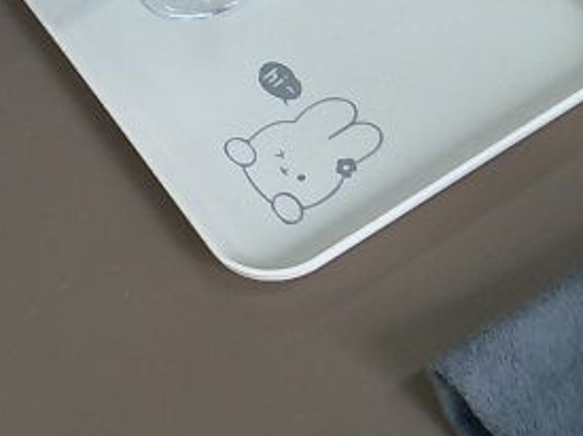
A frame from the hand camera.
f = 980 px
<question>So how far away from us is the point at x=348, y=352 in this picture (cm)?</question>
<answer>41.8 cm from the camera.</answer>
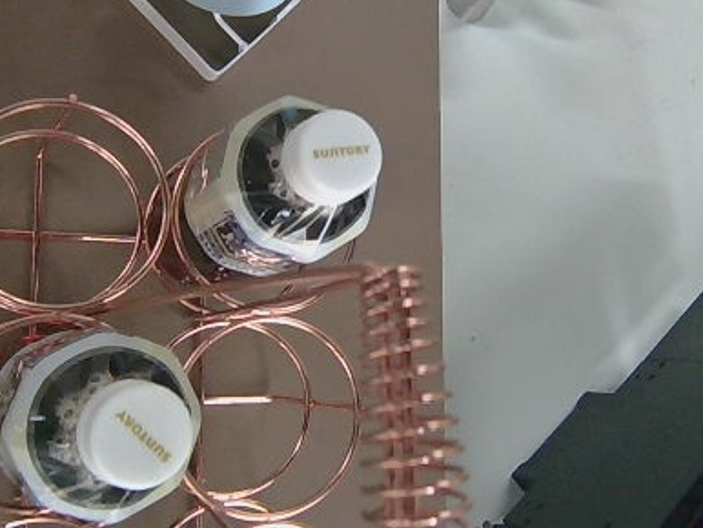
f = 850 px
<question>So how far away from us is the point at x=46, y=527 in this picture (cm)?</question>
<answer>43.9 cm from the camera.</answer>
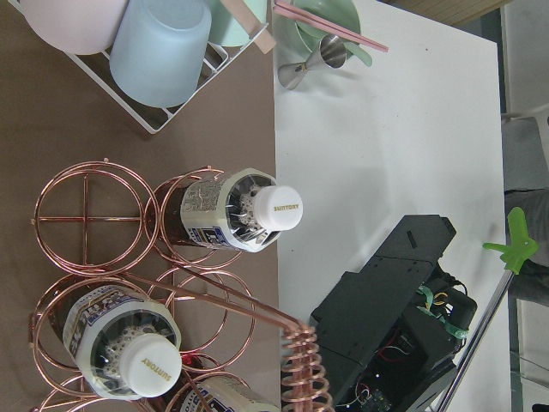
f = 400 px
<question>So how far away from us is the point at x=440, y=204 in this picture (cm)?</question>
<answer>82.7 cm from the camera.</answer>
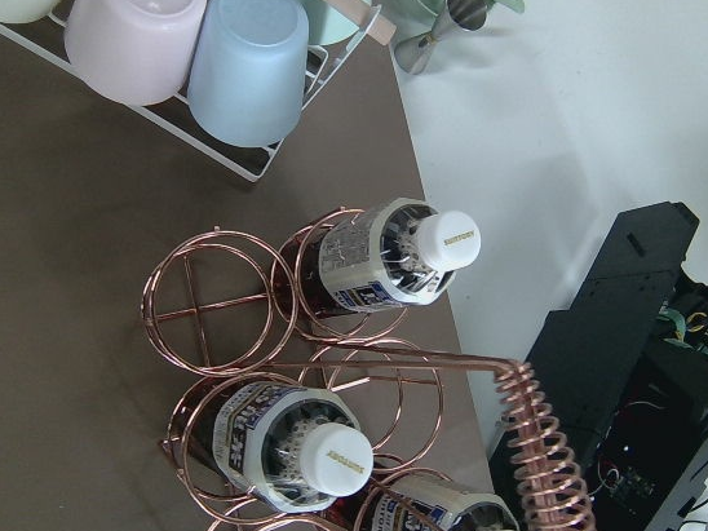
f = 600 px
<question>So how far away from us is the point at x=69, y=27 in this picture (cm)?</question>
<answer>35.9 cm from the camera.</answer>
